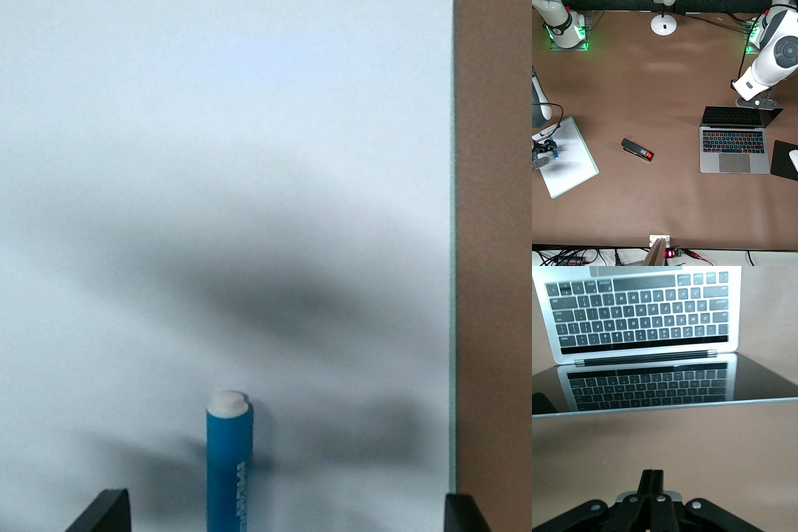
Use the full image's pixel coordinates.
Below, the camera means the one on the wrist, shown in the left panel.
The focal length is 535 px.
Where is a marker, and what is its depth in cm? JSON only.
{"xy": [227, 510], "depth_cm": 20.0}
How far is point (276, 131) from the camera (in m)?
0.19
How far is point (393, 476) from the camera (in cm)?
21.2
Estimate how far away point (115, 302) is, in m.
0.20
